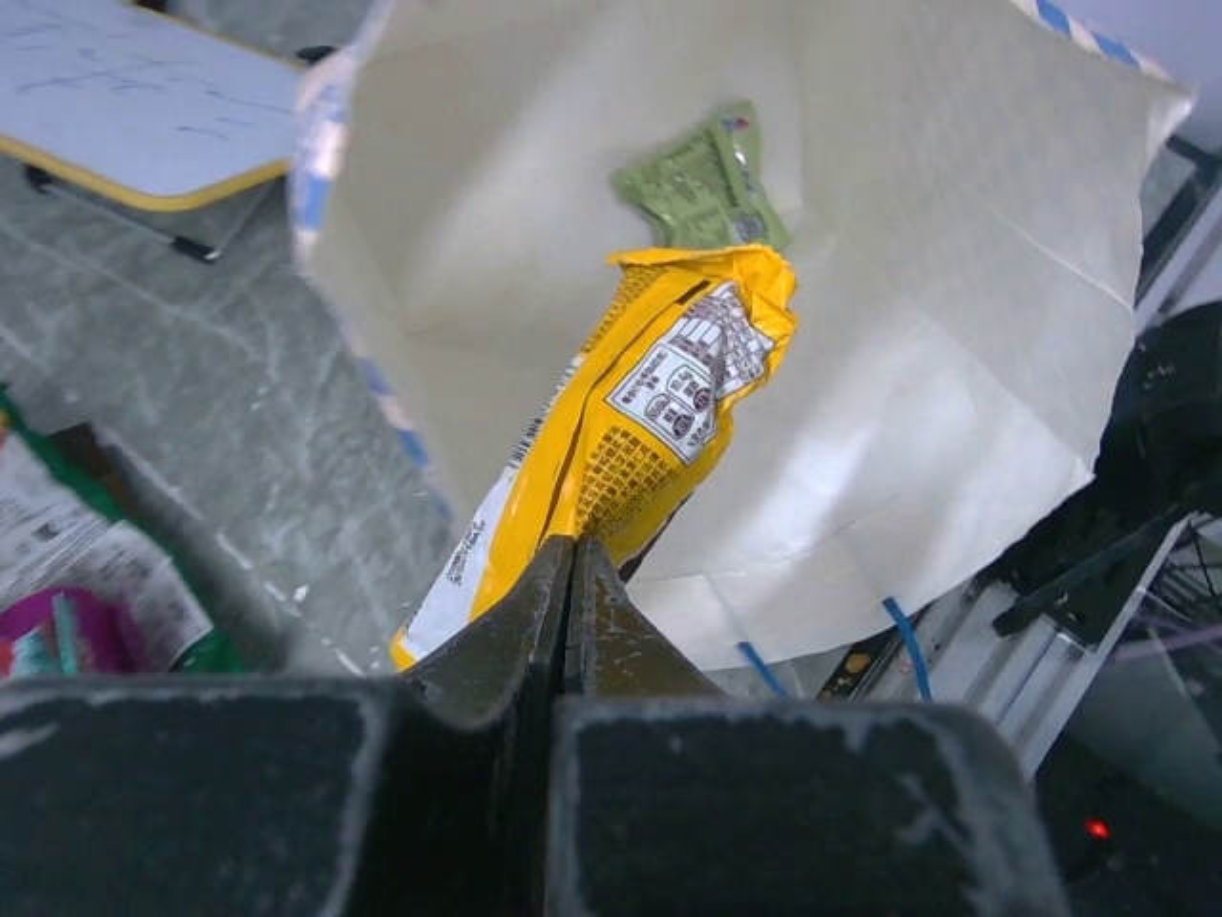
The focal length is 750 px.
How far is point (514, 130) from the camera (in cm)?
43.3
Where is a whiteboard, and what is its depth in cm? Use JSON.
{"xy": [125, 100], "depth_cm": 40.4}
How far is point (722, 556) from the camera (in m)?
0.364
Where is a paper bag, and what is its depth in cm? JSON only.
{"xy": [961, 148], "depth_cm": 31.7}
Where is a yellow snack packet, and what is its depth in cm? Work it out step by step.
Pixel: (634, 428)
Endpoints: (531, 427), (676, 509)
Size in the image = √((676 − 531)² + (509 − 427)²) = 167 px
True size ≈ 3.5 cm
Depth = focal length × true size / size in the image = 750 × 3.5 / 167 = 15.7 cm
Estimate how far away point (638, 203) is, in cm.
45.5
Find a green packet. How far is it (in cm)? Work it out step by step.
Pixel: (697, 191)
Endpoints: (637, 207), (758, 174)
Size in the image = √((758 − 637)² + (207 − 174)²) = 125 px
True size ≈ 7.9 cm
Depth = focal length × true size / size in the image = 750 × 7.9 / 125 = 47.4 cm
